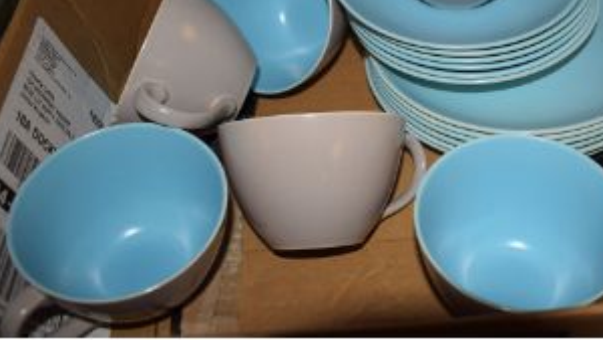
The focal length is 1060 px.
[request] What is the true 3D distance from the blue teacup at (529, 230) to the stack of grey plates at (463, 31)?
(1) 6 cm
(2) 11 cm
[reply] 2
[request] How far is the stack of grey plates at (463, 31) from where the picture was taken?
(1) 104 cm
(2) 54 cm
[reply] 2
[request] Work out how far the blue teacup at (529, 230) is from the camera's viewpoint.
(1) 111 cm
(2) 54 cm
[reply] 2
